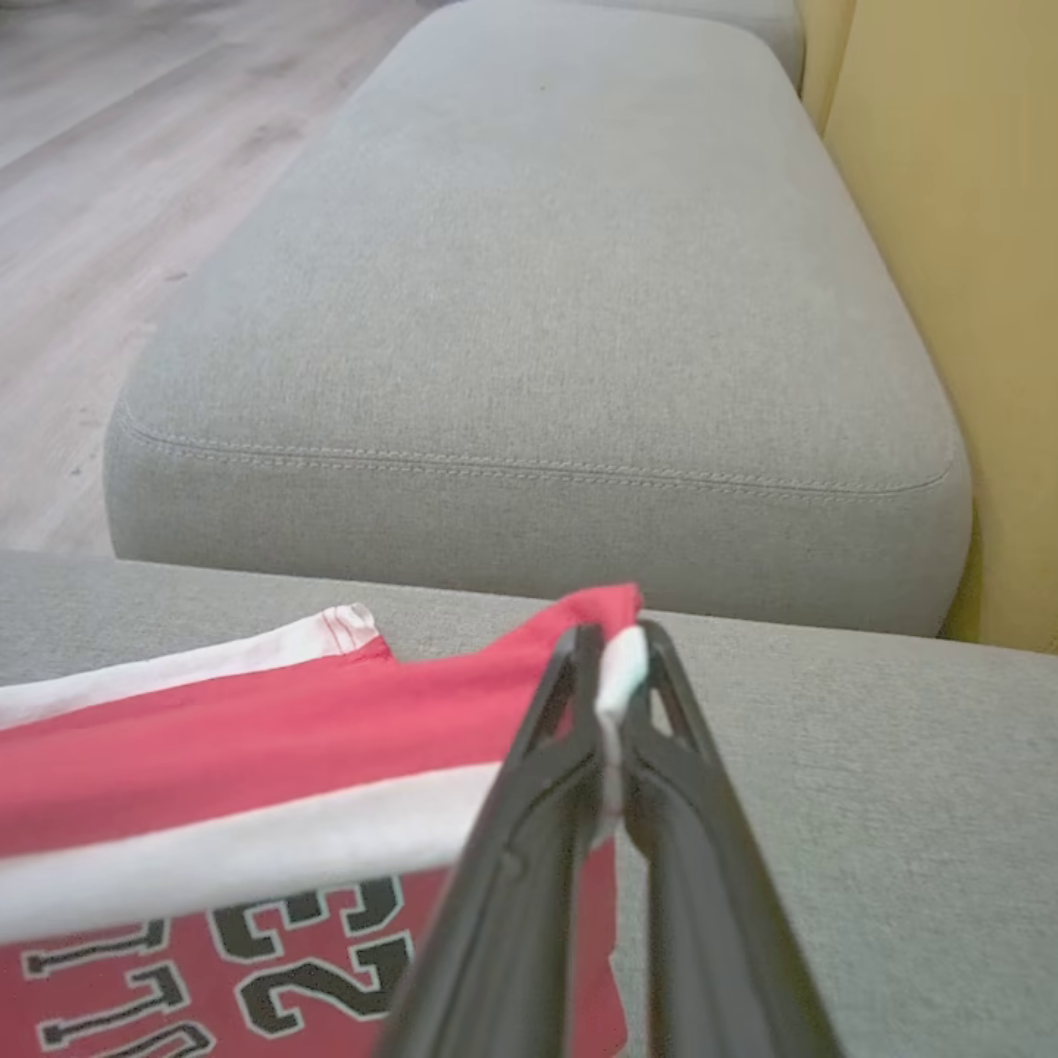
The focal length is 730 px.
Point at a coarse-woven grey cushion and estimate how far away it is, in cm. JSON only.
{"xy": [535, 372], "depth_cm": 43.7}
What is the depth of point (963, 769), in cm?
26.6
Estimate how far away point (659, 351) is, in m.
0.454
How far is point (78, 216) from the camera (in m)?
1.287
